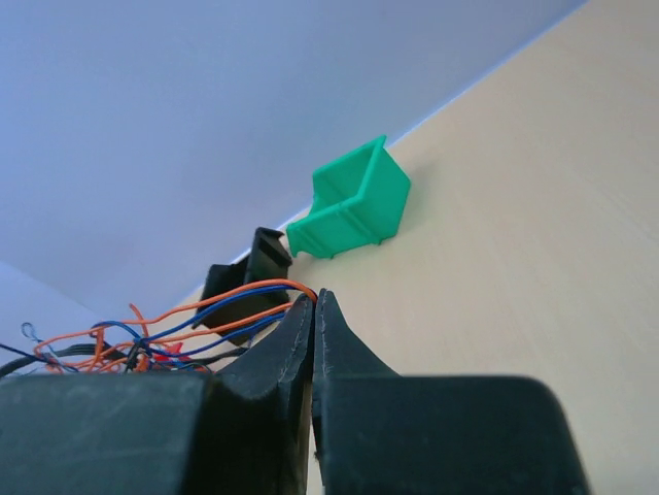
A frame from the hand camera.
distance the surface at (595, 30) and the surface at (639, 403)
A: 21 cm B: 70 cm C: 31 cm D: 47 cm
D
depth from camera for the surface at (237, 86)
A: 124 cm B: 63 cm
B
What's the range from the camera to the surface at (21, 268)?
A: 46 cm B: 87 cm
B
what is distance between the surface at (10, 300) and the surface at (237, 86)
A: 120 cm B: 66 cm
B
dist the surface at (21, 268) to the surface at (450, 300)?
A: 92 cm B: 168 cm
A
The surface at (152, 309) vs the surface at (450, 300): is the first one nearer the camera?
A: Yes B: No
B
Does the surface at (639, 403) lie beyond 40 cm of the camera?
A: Yes B: No
B
Given the surface at (10, 300) and the surface at (595, 30), return the one closer to the camera.
A: the surface at (595, 30) B: the surface at (10, 300)
A
